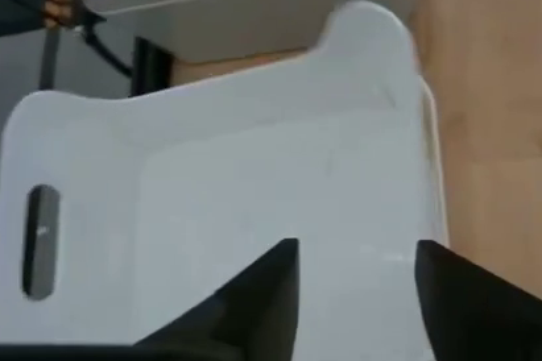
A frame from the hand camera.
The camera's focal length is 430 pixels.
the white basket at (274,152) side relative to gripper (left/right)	left
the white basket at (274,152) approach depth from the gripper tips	6.0 inches
